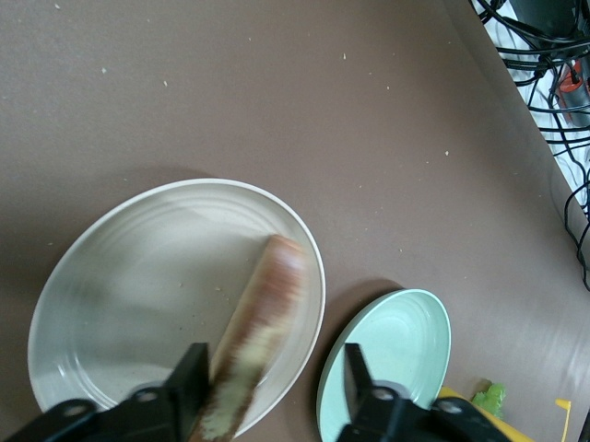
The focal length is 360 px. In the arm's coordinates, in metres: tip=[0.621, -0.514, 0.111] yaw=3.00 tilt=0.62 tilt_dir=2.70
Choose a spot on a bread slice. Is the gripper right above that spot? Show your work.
Bread slice: pixel (263, 314)
Going straight down, the gripper lands at: (269, 353)
Error right in the picture ≈ 0.004 m
Error up in the picture ≈ 0.015 m
Picture right, in the arm's axes = (cos(yaw), sin(yaw)) = (cos(3.00), sin(3.00)) = (-0.990, 0.141)
Picture up, in the arm's axes = (-sin(yaw), cos(yaw)) = (-0.141, -0.990)
Move = error right × picture right + error up × picture up = 0.004 × (-0.990, 0.141) + 0.015 × (-0.141, -0.990) = (-0.006, -0.014) m
Target = tip + move = (0.621, -0.514) + (-0.006, -0.014) = (0.615, -0.528) m
Length of the move = √((-0.006)² + (-0.014)²) = 0.015 m
Lined up (within 0.02 m)? 0.015 < 0.02, so yes
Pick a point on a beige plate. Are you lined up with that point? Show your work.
Beige plate: pixel (138, 276)
Going straight down, the gripper lands at: (269, 353)
Error right in the picture ≈ -0.036 m
Error up in the picture ≈ 0.013 m
Picture right, in the arm's axes = (cos(yaw), sin(yaw)) = (cos(3.00), sin(3.00)) = (-0.990, 0.141)
Picture up, in the arm's axes = (-sin(yaw), cos(yaw)) = (-0.141, -0.990)
Move = error right × picture right + error up × picture up = -0.036 × (-0.990, 0.141) + 0.013 × (-0.141, -0.990) = (0.034, -0.018) m
Target = tip + move = (0.621, -0.514) + (0.034, -0.018) = (0.655, -0.532) m
Length of the move = √(0.034² + (-0.018)²) = 0.038 m
Lined up (within 0.02 m)? 0.038 ≥ 0.02, so no
